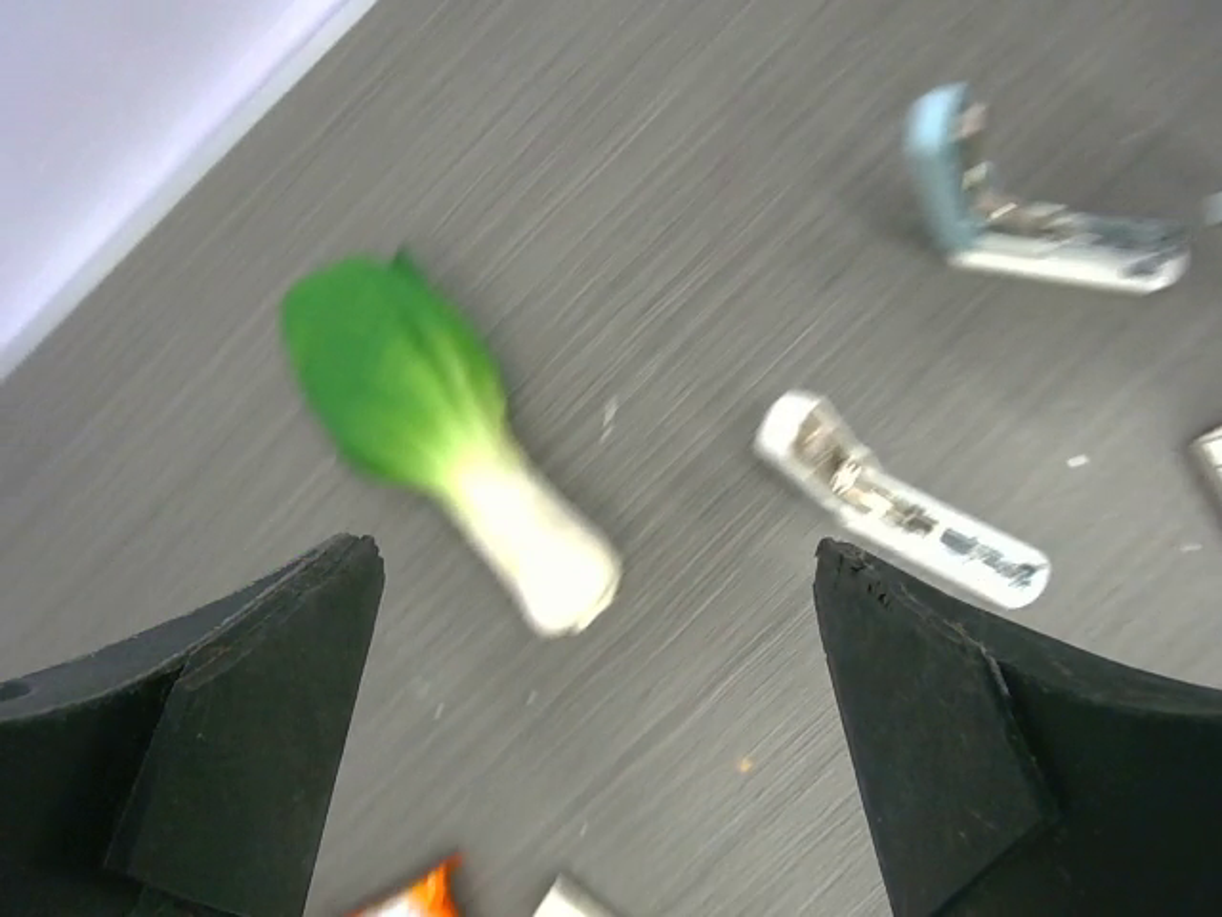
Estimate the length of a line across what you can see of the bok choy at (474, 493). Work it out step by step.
Physical size: about 23.0 cm
Endpoints: (327, 267), (566, 633)
Size in the image = sqrt((566 - 327)^2 + (633 - 267)^2) = 437 px
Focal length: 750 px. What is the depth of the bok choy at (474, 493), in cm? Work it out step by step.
Depth = focal length * physical size / size in the image = 750 * 23.0 / 437 = 39.5 cm
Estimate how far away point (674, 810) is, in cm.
38.6
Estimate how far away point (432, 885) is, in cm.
38.4
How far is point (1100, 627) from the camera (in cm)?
35.5
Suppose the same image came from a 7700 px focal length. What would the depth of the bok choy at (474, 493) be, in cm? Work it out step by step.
Depth = focal length * physical size / size in the image = 7700 * 23.0 / 437 = 405.3 cm
